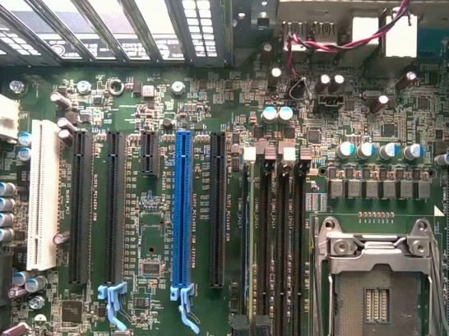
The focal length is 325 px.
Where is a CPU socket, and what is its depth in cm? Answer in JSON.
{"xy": [376, 301], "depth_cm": 19.1}
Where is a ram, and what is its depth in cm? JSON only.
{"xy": [251, 239], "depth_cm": 18.9}
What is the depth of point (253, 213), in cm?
19.2
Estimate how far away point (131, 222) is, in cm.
19.6
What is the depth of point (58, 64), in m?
0.197
